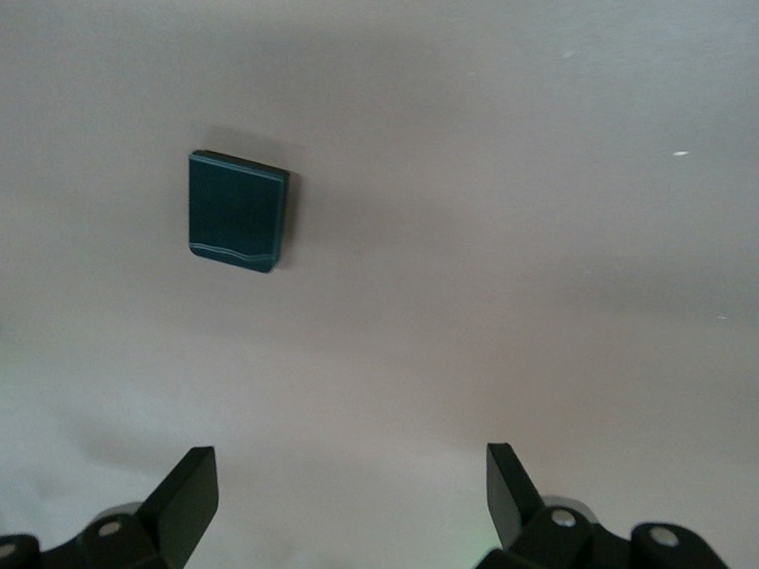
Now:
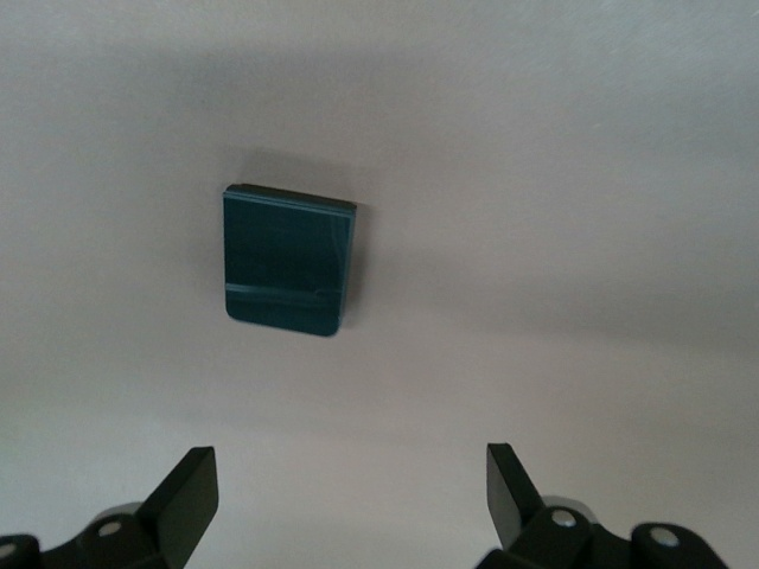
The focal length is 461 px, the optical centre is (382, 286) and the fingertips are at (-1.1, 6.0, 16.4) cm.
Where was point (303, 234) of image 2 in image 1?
[248, 192]
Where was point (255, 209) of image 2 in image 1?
[213, 170]
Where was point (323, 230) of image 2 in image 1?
[263, 190]
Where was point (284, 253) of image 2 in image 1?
[233, 205]
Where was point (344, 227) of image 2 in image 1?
[278, 188]
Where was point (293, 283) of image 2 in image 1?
[240, 230]
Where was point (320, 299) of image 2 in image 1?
[259, 244]
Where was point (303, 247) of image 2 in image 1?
[248, 202]
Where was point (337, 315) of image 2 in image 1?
[272, 258]
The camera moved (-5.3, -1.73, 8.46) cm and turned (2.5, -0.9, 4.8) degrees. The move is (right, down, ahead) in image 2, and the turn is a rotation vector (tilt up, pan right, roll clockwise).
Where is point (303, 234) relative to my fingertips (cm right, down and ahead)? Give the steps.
In image 1: (248, 192)
Lens distortion: small
Without the rotation = (248, 192) rotated by (-2.5, 0.9, -4.8) degrees = (250, 224)
Parallax in x = 250 − 303 = -53 px
Pixels from centre = 250 − 382 = -132 px
Depth = (focal length × move right − pixels from centre × move ahead) / parallax = (461 × (-5.3) − (-132) × 8.46) / (-53) = (-2443.3 − (-1116.72)) / (-53) = -1326.58 / (-53) = 25.0 cm
Right of the camera = (x − centre x) × depth / focal length = (303 − 382) × 25.0 / 461 = -4.3 cm
Down from the camera = (y − centre y) × depth / focal length = (234 − 286) × 25.0 / 461 = -2.8 cm
From the fingertips = (right, down, depth) − fingertips = (-4.3, -2.8, 25.0) − (-1.1, 6.0, 16.4) = (-3.2, -8.8, 8.6) cm
Between the fingers? no
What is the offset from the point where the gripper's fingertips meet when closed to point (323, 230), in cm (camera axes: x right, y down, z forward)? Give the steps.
In image 1: (263, 190)
Lens distortion: small
Without the rotation = (263, 190) rotated by (-2.5, 0.9, -4.8) degrees = (265, 221)
Parallax in x = 265 − 323 = -58 px
Pixels from centre = 265 − 382 = -117 px
Depth = (focal length × move right − pixels from centre × move ahead) / parallax = (461 × (-5.3) − (-117) × 8.46) / (-58) = (-2443.3 − (-989.82)) / (-58) = -1453.48 / (-58) = 25.1 cm
Right of the camera = (x − centre x) × depth / focal length = (323 − 382) × 25.1 / 461 = -3.2 cm
Down from the camera = (y − centre y) × depth / focal length = (230 − 286) × 25.1 / 461 = -3.0 cm
From the fingertips = (right, down, depth) − fingertips = (-3.2, -3.0, 25.1) − (-1.1, 6.0, 16.4) = (-2.1, -9.0, 8.7) cm
Between the fingers? no
